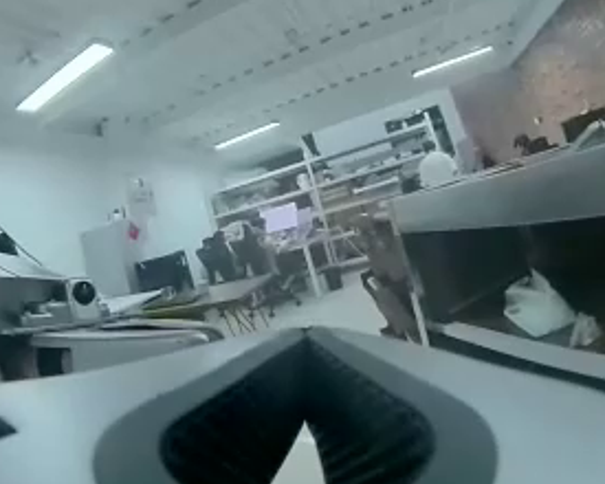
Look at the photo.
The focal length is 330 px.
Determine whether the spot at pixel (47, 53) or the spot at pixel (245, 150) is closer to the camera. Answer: The spot at pixel (47, 53).
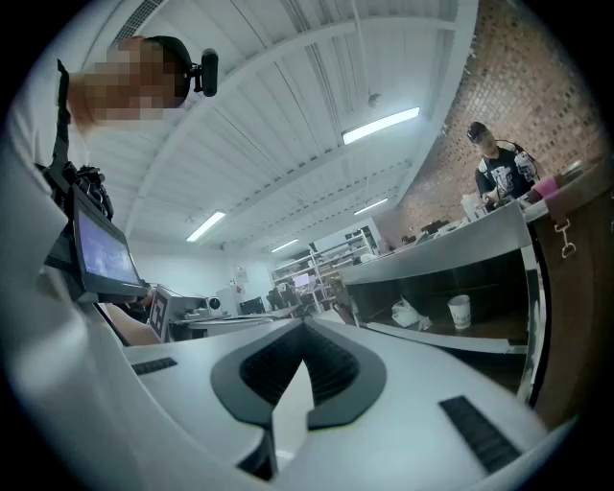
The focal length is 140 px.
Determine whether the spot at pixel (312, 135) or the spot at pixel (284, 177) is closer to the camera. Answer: The spot at pixel (312, 135).
